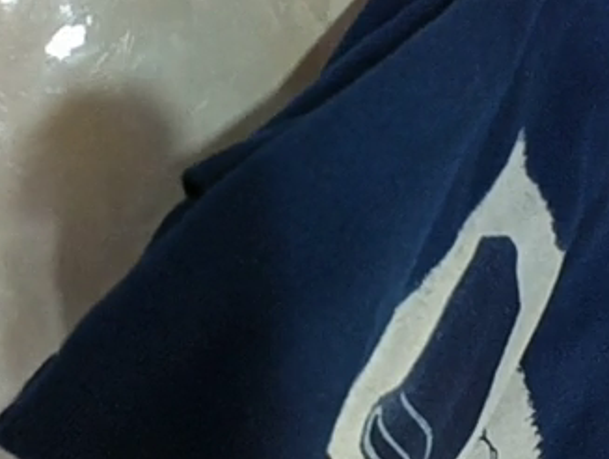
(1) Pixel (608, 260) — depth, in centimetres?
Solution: 20.4 centimetres.
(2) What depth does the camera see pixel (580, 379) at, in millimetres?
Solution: 204 millimetres.
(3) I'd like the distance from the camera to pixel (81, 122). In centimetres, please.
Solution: 15.7 centimetres.
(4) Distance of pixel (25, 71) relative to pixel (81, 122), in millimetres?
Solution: 20 millimetres.
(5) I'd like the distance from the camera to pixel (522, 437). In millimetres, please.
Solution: 200 millimetres.
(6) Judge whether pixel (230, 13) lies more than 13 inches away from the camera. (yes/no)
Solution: No.
